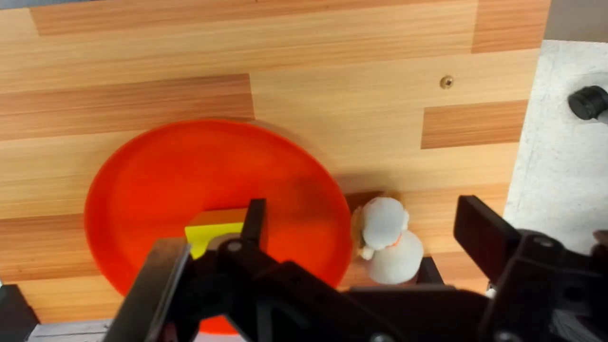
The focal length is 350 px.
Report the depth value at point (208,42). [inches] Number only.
8.3
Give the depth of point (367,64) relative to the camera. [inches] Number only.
8.6
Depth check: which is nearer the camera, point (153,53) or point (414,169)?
point (153,53)
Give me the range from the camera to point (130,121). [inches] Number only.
9.2
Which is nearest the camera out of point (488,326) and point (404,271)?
point (488,326)
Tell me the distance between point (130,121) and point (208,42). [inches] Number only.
3.0
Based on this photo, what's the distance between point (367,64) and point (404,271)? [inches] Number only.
5.7
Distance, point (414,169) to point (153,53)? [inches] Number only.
7.4
